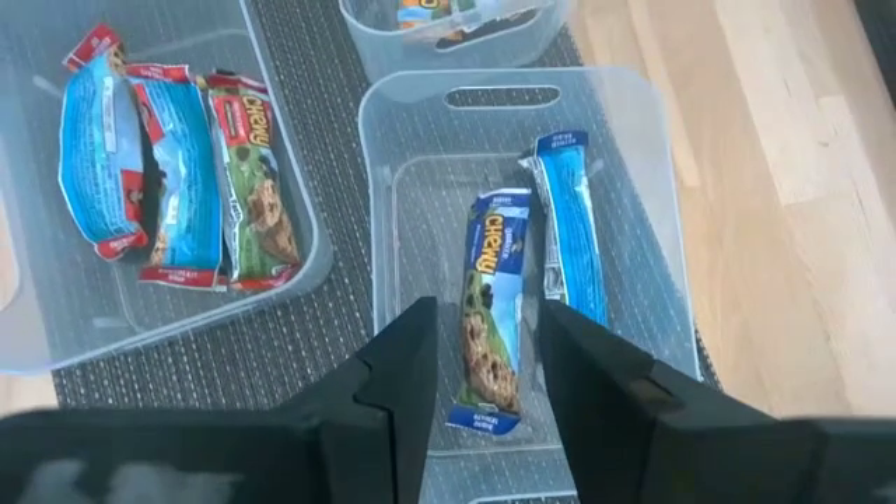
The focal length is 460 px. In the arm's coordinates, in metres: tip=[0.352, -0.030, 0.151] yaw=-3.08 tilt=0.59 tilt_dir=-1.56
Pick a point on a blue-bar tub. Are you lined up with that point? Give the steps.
Blue-bar tub: pixel (658, 184)
Going straight down, the gripper lands at: (458, 346)
Gap right in the image: about 0.126 m
Gap up in the image: about 0.100 m
Image right, in the arm's axes = (cos(yaw), sin(yaw)) = (cos(-3.08), sin(-3.08)) = (-0.998, -0.062)
Image up, in the arm's axes = (-sin(yaw), cos(yaw)) = (0.062, -0.998)
Move = gap right * image right + gap up * image up = 0.126 * (-0.998, -0.062) + 0.100 * (0.062, -0.998) = (-0.120, -0.108) m
Target = tip + move = (0.352, -0.030) + (-0.120, -0.108) = (0.232, -0.138) m
Distance to move = sqrt((-0.120)^2 + (-0.108)^2) = 0.161 m
Lined up (within 0.02 m)? 0.161 >= 0.02, so no
